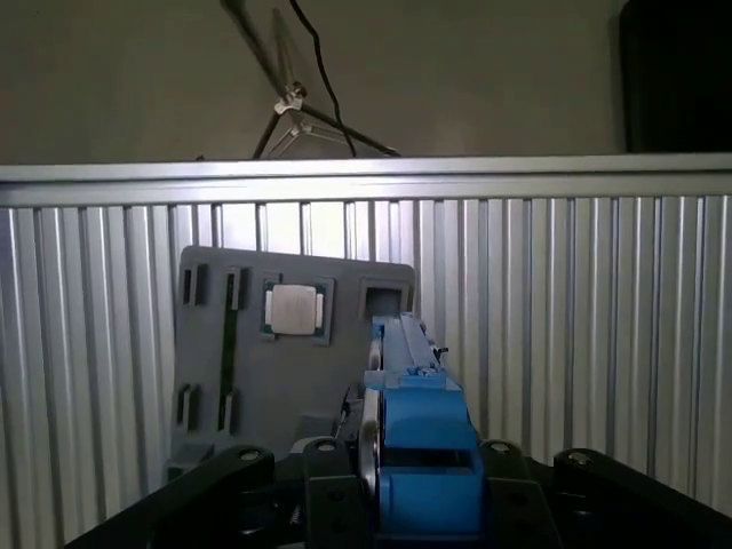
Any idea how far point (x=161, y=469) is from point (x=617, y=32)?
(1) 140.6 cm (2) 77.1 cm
1
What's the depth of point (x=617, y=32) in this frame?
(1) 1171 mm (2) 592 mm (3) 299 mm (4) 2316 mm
1
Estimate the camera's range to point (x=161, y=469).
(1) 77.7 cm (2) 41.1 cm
2
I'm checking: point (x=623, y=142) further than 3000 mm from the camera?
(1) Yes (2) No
2
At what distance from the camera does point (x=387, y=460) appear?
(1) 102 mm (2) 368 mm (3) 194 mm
1
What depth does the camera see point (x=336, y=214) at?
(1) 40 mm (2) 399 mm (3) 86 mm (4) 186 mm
2
